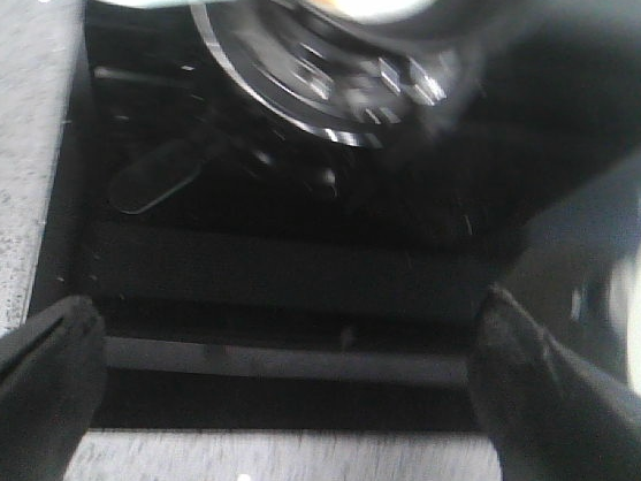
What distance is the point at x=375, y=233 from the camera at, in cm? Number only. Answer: 30.6
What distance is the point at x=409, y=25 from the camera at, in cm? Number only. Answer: 26.2
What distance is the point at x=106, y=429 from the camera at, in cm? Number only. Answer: 23.9
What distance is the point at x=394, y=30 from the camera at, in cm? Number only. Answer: 25.3
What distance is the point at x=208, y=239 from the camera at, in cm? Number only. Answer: 27.5
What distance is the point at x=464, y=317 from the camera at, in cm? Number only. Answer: 30.8
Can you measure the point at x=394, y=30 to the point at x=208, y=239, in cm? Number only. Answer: 13.1
